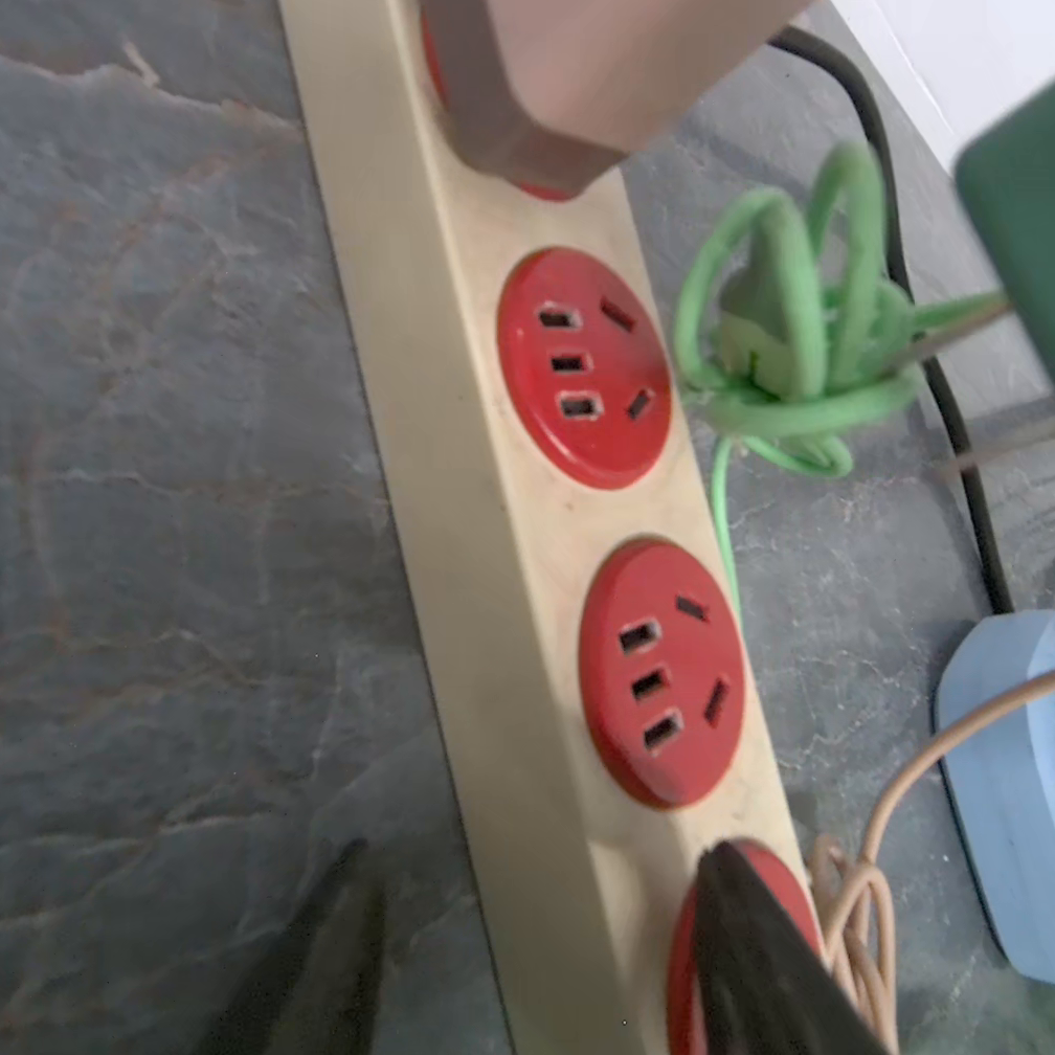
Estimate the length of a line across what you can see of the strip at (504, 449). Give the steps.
Actual size ≈ 5.0 cm
Edges: (387, 476), (680, 409)
Apparent size = √((680 − 387)² + (476 − 409)²) = 301 px
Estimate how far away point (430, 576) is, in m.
0.11
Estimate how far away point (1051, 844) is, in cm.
20.7
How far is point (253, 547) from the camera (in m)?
0.10
